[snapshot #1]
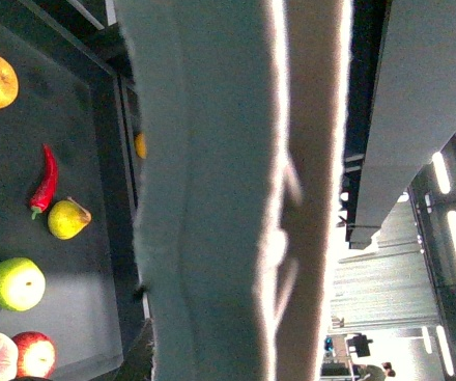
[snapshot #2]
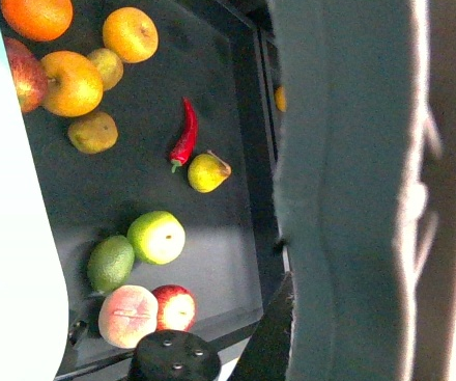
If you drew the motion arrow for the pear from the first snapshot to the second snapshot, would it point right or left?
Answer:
right
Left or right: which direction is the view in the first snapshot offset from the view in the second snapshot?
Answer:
right
